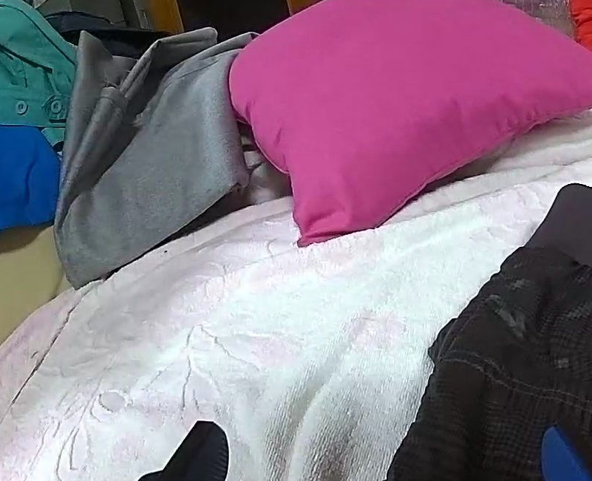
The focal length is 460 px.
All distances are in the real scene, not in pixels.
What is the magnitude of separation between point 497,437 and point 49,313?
1.651 ft

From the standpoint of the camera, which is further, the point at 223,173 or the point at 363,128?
the point at 223,173

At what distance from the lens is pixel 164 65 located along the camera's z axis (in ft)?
2.15

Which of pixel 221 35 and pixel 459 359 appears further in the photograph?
pixel 221 35

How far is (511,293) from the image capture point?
219mm

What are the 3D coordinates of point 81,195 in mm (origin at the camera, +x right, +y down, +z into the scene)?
(-279, -65, 541)

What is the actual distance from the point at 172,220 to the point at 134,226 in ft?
0.16

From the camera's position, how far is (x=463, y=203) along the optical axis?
1.328 ft

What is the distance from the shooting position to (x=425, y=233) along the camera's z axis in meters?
0.38

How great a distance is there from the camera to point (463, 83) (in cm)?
39.2

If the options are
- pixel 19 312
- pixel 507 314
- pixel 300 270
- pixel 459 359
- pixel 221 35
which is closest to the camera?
pixel 459 359

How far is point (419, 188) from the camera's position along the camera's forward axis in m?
0.41

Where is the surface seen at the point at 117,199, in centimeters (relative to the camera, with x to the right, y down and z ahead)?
(-22.6, -5.6, 53.9)

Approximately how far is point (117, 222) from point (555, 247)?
469 millimetres

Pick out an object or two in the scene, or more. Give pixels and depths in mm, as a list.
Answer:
- pink pillow [404, 94]: 403 mm
- white blanket [205, 360]: 329 mm

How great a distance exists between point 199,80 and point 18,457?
1.650 feet

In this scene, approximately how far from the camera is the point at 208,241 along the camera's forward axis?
1.667 ft

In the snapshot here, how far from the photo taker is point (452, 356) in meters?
0.18
